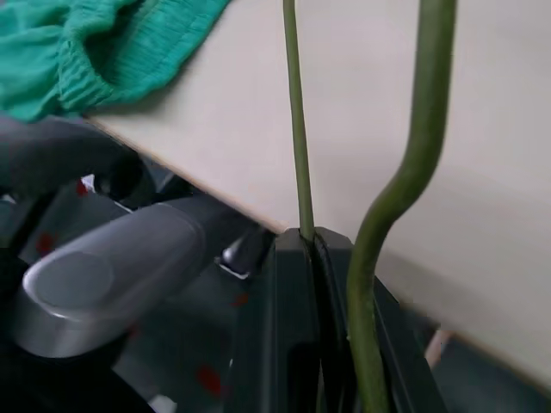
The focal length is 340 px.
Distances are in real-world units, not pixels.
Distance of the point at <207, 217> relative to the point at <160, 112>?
0.245 m
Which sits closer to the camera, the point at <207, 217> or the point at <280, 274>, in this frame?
the point at <280, 274>
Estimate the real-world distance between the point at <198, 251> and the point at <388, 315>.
0.340 m
